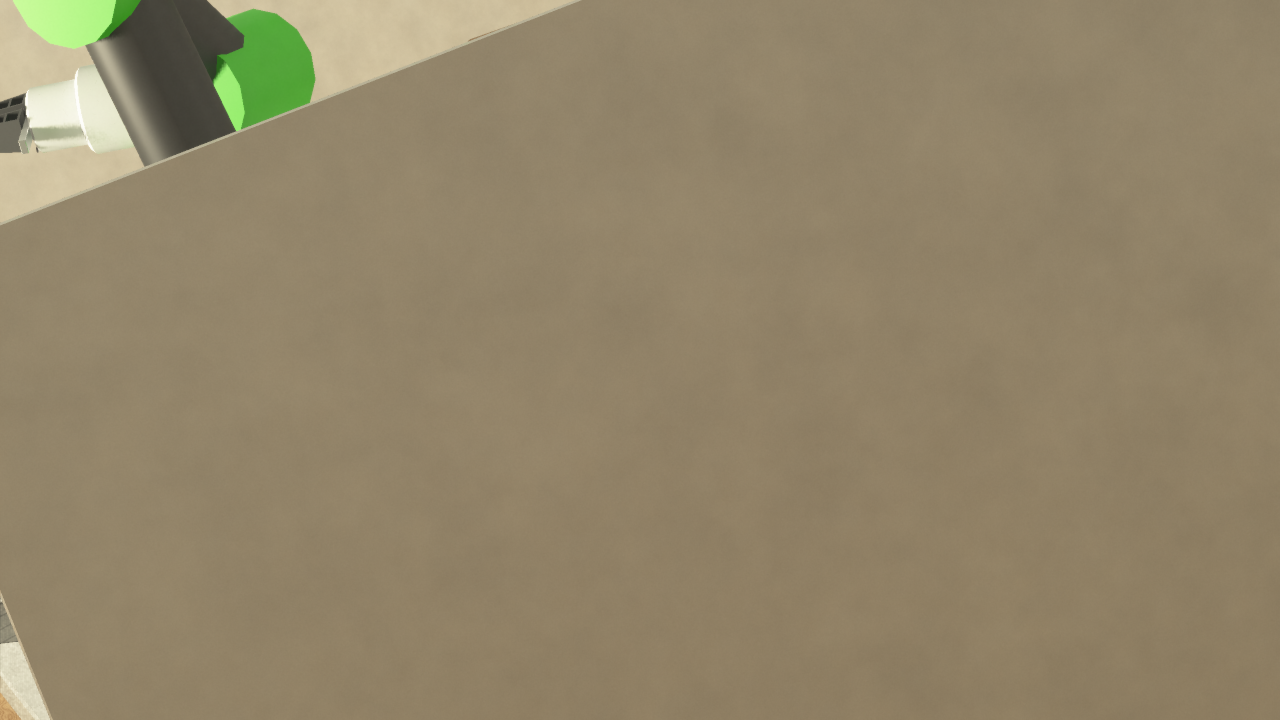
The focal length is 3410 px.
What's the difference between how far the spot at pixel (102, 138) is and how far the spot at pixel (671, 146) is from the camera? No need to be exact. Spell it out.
Ninety-seven centimetres
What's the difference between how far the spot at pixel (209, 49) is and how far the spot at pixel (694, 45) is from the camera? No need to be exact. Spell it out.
Ninety centimetres
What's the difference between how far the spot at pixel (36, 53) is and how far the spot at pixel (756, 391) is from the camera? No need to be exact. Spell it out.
Three hundred seventy-eight centimetres
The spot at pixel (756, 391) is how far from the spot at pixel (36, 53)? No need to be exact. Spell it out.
Three hundred ninety-seven centimetres
